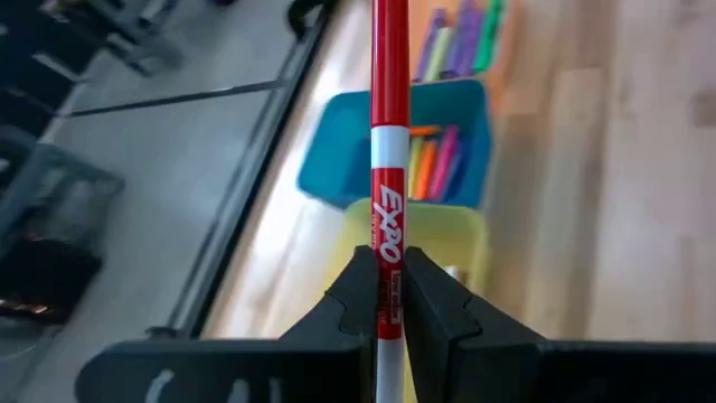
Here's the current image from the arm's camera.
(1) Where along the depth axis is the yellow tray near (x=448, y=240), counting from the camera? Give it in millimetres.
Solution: 337
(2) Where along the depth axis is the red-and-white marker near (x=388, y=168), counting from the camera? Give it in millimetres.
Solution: 95
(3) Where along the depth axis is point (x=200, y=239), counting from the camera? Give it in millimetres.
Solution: 2003
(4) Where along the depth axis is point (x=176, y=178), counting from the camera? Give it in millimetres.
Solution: 2406
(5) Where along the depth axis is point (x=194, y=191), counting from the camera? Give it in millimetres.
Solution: 2231
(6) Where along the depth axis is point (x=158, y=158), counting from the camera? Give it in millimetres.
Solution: 2648
